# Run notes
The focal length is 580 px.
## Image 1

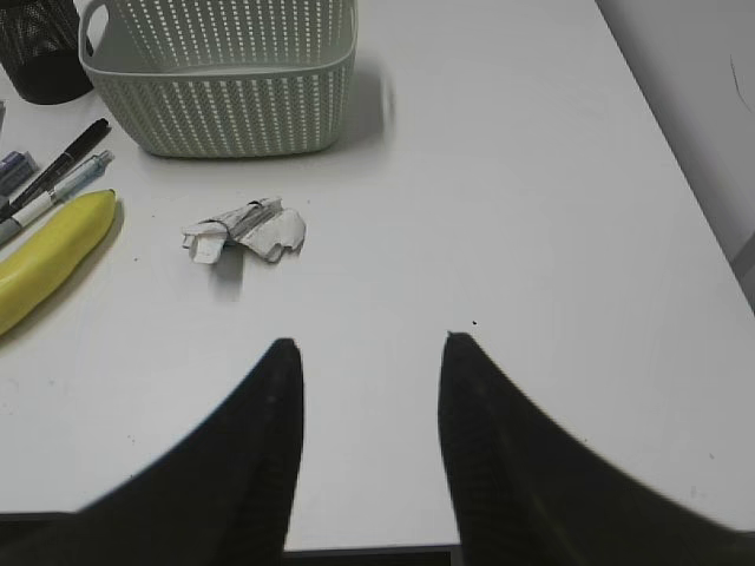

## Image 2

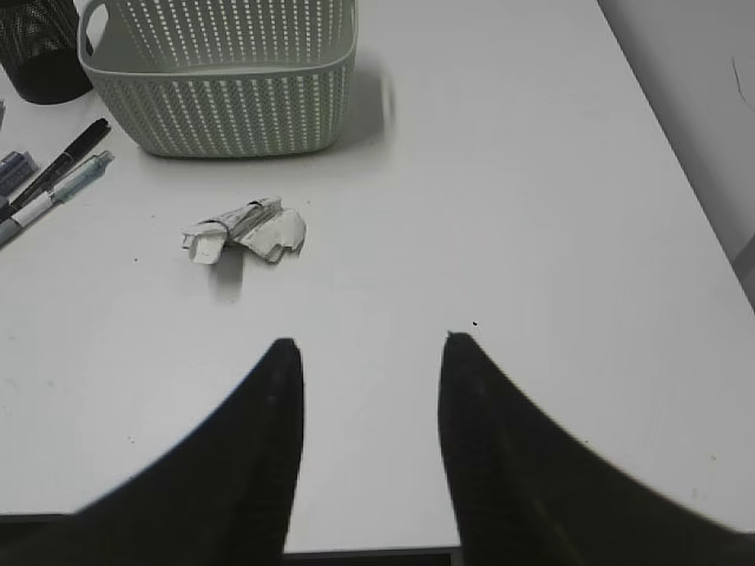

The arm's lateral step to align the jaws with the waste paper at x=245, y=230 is 88 mm to the left.
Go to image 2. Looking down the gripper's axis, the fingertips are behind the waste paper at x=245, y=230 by 296 mm.
